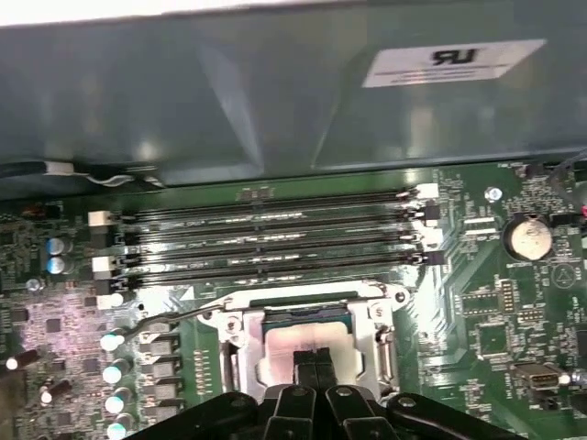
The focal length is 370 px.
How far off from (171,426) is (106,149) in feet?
0.285

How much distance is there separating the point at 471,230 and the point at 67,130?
17.5 centimetres

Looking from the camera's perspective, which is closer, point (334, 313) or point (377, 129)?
point (377, 129)

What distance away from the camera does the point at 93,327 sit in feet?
0.574

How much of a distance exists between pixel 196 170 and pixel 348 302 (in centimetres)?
9.3

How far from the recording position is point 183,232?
0.176m

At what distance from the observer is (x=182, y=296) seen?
0.176m

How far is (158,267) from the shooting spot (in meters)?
0.175

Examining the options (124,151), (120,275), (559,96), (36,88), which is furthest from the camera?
(120,275)

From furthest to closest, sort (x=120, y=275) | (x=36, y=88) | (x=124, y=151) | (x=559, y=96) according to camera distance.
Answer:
(x=120, y=275) > (x=124, y=151) > (x=559, y=96) > (x=36, y=88)

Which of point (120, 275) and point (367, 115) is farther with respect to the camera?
point (120, 275)

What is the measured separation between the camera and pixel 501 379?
0.179m

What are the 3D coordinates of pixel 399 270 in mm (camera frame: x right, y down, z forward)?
(53, 23, 179)

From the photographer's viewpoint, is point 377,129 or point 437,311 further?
point 437,311

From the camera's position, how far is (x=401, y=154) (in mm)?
152

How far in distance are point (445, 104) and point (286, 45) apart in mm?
53

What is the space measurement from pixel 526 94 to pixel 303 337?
0.420 feet

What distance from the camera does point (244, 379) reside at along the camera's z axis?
17.0 cm

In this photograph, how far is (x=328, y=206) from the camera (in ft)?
0.583

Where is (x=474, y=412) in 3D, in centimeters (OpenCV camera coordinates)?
(9.1, 9.4, 17.9)

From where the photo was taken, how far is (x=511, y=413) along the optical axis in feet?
0.587

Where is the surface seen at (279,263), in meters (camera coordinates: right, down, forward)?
(-0.006, 0.019, 0.177)

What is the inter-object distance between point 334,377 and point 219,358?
6.8 cm
